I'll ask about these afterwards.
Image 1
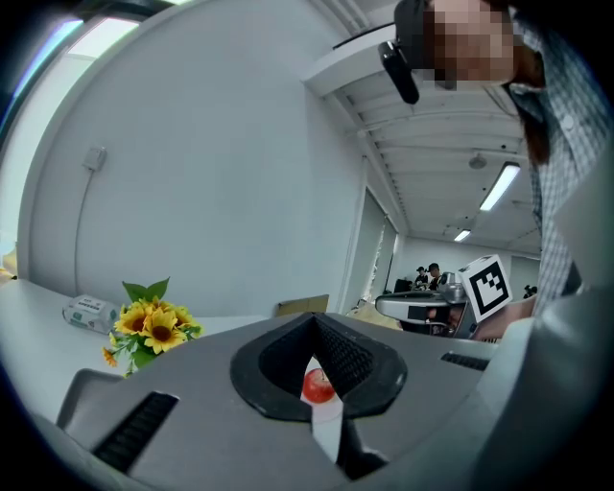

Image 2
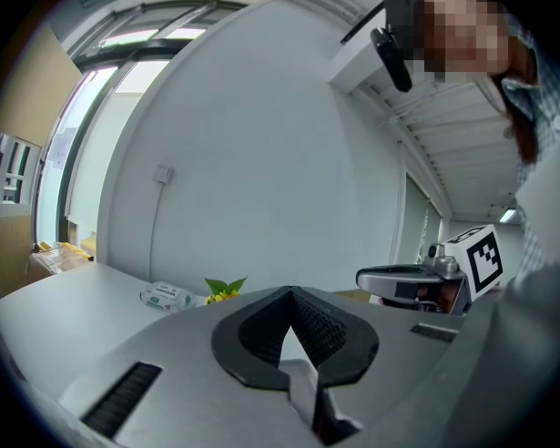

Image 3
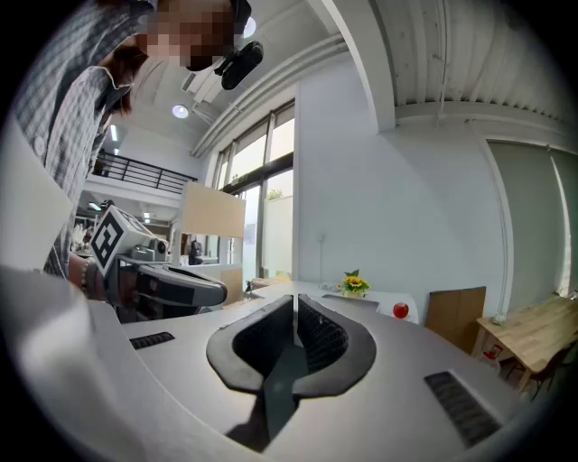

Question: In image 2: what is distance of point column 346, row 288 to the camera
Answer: I'd estimate 0.97 m.

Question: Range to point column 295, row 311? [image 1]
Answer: I'd say 1.00 m.

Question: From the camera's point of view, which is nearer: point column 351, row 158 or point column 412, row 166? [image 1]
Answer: point column 351, row 158

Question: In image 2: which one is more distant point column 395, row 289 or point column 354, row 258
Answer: Looks like point column 354, row 258.

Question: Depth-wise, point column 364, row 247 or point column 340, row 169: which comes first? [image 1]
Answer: I'd say point column 340, row 169.

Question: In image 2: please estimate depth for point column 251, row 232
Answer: Depth: 0.70 m.

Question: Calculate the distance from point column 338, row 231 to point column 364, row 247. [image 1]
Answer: About 1.18 m apart.

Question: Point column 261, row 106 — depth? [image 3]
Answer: Looks like 2.75 m.

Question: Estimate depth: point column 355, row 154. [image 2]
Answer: Roughly 0.92 m from the viewpoint.

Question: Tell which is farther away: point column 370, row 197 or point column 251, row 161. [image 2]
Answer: Point column 370, row 197 sits farther back.

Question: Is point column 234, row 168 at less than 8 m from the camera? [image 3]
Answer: Yes.

